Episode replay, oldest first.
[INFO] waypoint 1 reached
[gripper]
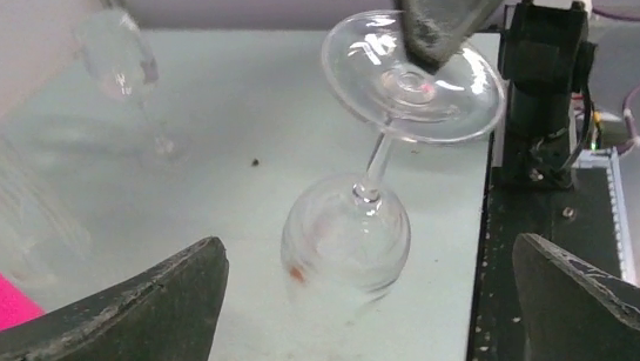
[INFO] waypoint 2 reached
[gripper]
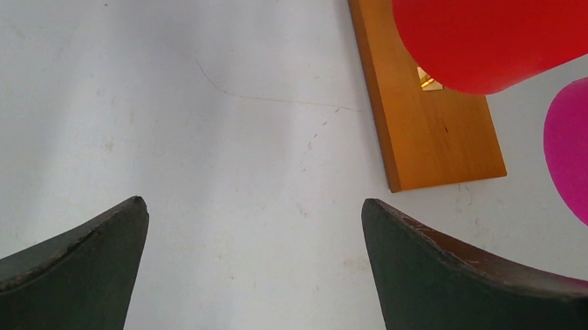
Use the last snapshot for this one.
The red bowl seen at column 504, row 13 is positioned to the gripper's right.
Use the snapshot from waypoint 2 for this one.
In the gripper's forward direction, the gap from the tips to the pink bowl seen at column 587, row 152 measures 2.6 cm.
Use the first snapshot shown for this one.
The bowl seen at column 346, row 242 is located 9.1 cm from the end effector's fingertips.
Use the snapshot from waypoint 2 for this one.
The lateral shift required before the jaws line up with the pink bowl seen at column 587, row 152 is 14.9 cm to the right.
